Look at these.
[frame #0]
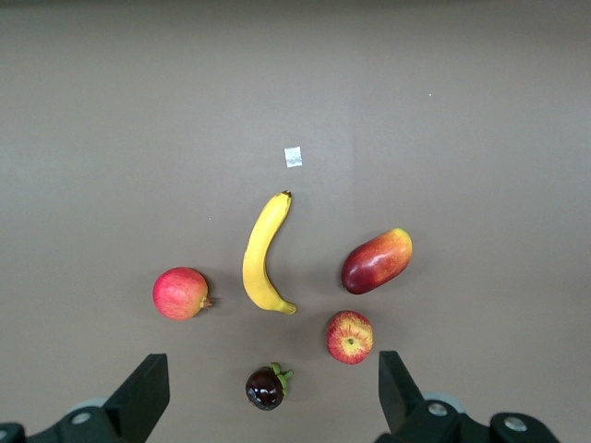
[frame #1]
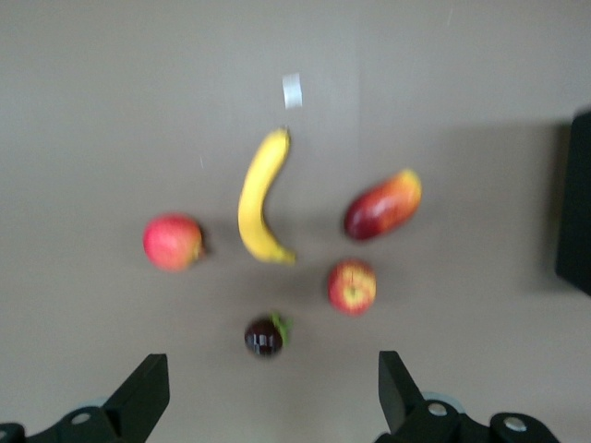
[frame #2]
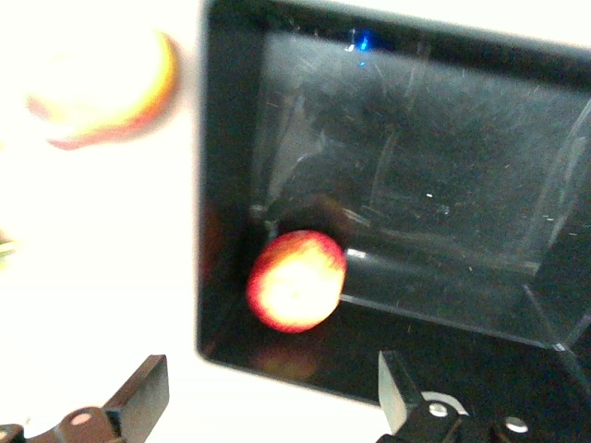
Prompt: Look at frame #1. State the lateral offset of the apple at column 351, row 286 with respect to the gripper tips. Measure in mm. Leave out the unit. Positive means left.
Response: -83

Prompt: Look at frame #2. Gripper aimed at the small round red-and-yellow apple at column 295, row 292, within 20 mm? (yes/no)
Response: yes

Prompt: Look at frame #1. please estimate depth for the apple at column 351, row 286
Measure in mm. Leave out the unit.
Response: 496

